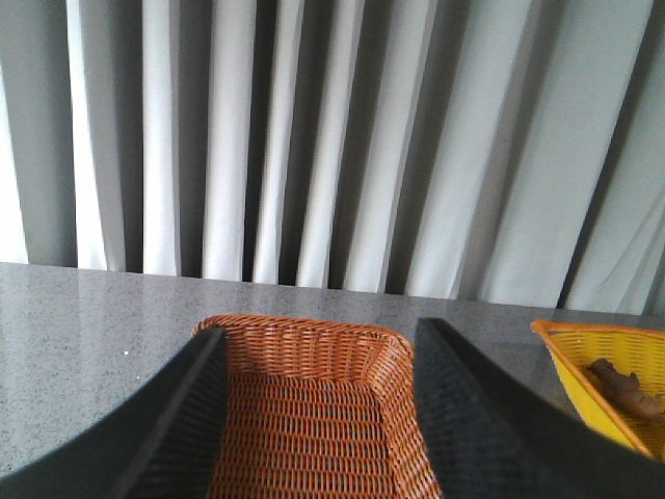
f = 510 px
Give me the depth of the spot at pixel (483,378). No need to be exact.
Roughly 3 inches.
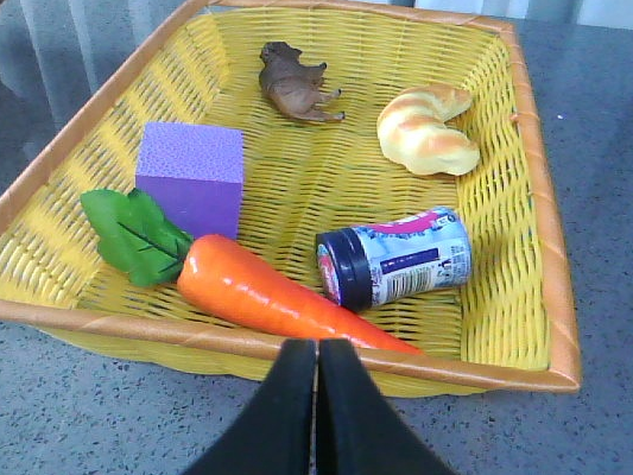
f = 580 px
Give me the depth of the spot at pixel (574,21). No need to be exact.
Roughly 27 inches.
